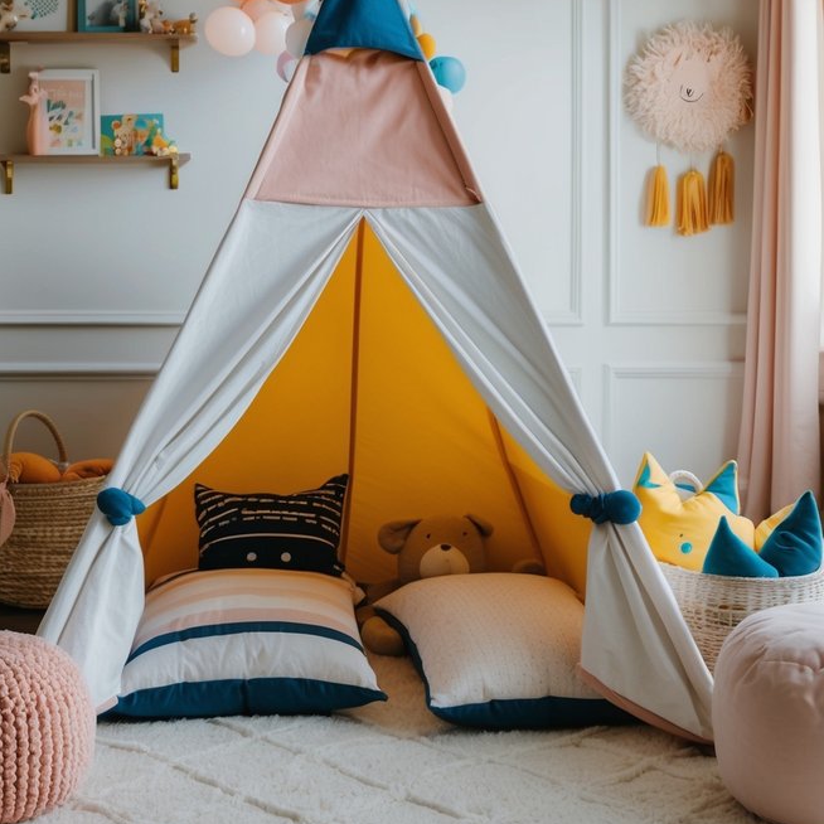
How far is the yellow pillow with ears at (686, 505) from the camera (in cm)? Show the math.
Opposite edges: (639, 523), (753, 524)
Actual size ≈ 26.3 cm
Apparent size = √((753 − 639)² + (524 − 523)²) = 114 px
Focal length ≈ 1260 px
Distance from the camera = focal length × actual size / apparent size = 1260 × 26.3 / 114 = 290.7 cm
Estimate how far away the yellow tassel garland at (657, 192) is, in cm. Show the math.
Opposite edges: (657, 164), (657, 228)
Actual size ≈ 20.9 cm
Apparent size = 228 − 164 = 64 px
Distance from the camera = focal length × actual size / apparent size = 1260 × 20.9 / 64 = 411.5 cm
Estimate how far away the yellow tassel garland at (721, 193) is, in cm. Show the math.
Opposite edges: (721, 150), (721, 226)
Actual size ≈ 24.7 cm
Apparent size = 226 − 150 = 76 px
Distance from the camera = focal length × actual size / apparent size = 1260 × 24.7 / 76 = 409.5 cm
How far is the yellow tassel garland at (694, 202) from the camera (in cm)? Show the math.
Opposite edges: (690, 169), (693, 235)
Actual size ≈ 21.6 cm
Apparent size = √((693 − 690)² + (235 − 169)²) = 66 px
Distance from the camera = focal length × actual size / apparent size = 1260 × 21.6 / 66 = 412.4 cm
